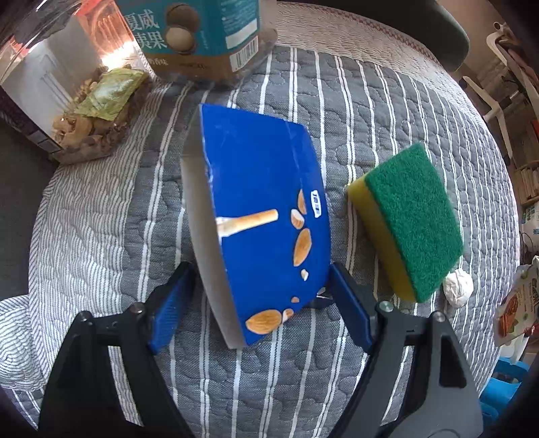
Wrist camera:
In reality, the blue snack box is 7.3 centimetres wide.
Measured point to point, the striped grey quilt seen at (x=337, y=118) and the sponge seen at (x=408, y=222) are 8.7 centimetres apart.
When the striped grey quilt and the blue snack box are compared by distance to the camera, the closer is the blue snack box.
